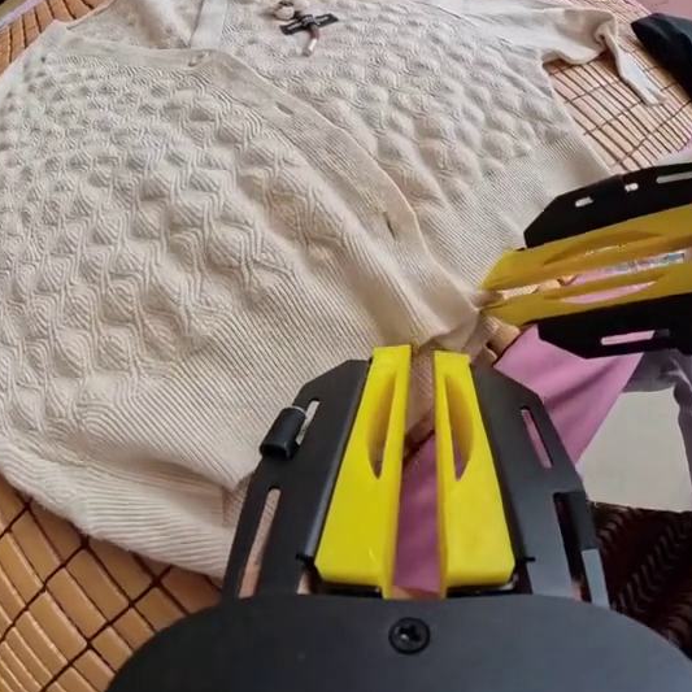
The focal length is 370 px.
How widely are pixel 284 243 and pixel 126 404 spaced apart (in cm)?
12.9

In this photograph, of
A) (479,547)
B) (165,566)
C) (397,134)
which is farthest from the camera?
(397,134)

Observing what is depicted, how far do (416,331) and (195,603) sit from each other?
203mm

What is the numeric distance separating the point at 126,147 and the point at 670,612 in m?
0.64

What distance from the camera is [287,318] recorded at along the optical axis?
205 millimetres

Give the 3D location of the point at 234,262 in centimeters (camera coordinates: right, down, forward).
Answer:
(-6.6, -4.8, 20.9)

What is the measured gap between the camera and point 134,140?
0.23 metres

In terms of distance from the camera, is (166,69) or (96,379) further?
(166,69)

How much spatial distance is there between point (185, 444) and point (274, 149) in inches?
7.60

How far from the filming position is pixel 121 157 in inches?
9.05

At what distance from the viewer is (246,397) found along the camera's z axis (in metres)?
0.19

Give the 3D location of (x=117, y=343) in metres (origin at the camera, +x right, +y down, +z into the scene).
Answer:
(-0.134, -0.002, 0.195)

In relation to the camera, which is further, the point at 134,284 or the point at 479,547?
the point at 134,284

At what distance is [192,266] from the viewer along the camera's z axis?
208 millimetres

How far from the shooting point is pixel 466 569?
0.190 ft

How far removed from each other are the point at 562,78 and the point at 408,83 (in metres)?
0.20

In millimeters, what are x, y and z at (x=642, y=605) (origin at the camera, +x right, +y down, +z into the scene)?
(295, 282, 238)

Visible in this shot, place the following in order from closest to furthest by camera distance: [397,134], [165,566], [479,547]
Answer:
[479,547] < [165,566] < [397,134]

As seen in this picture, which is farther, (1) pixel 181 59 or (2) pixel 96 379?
(1) pixel 181 59

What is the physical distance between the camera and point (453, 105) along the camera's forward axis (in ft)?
0.84

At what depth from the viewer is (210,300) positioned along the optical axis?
20.4 centimetres

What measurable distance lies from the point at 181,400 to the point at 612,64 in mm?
621

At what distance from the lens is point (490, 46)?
0.28 m
